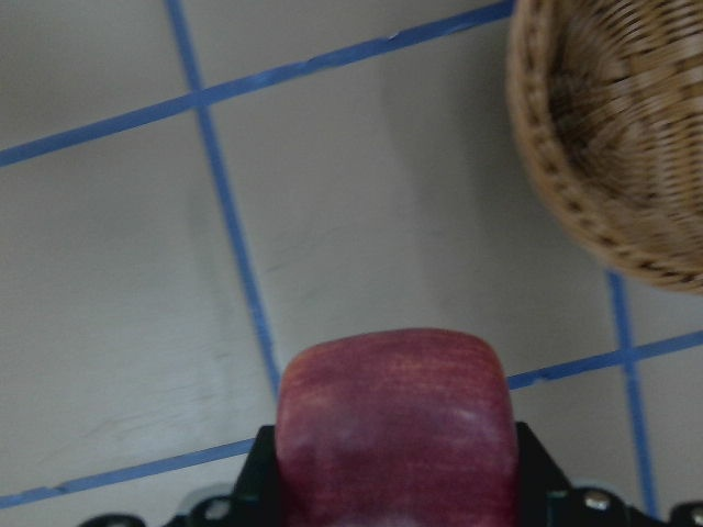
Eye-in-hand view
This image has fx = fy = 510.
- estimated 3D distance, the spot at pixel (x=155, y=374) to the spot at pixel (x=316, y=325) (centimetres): 12
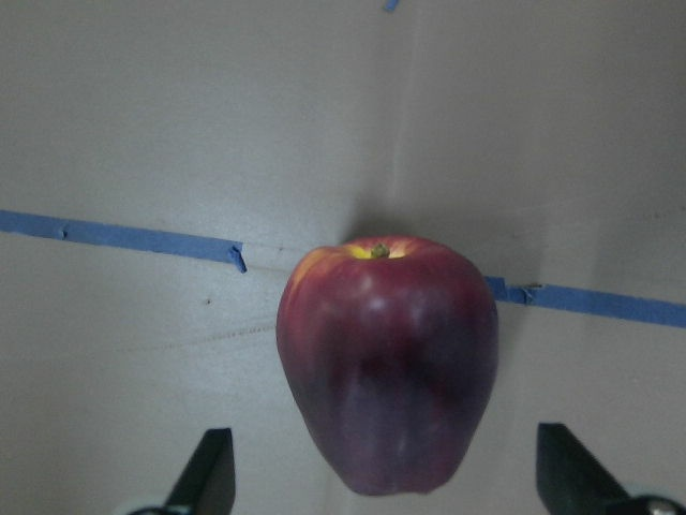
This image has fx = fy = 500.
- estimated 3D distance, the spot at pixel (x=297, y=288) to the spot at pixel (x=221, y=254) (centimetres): 6
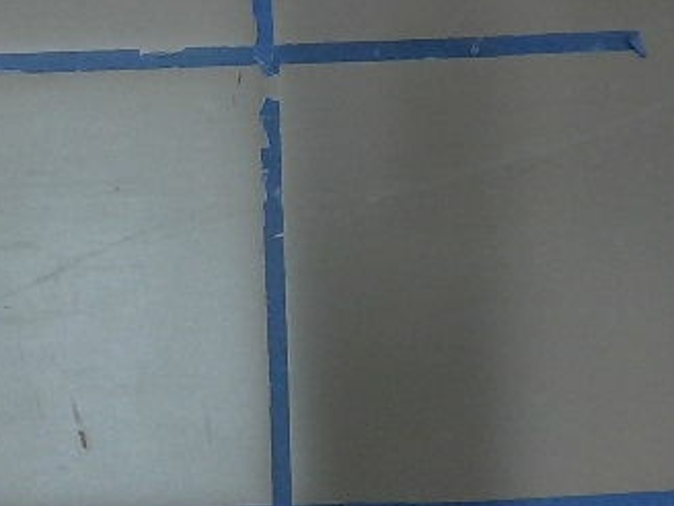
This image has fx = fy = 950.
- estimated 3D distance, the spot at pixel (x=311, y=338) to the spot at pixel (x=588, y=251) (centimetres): 15
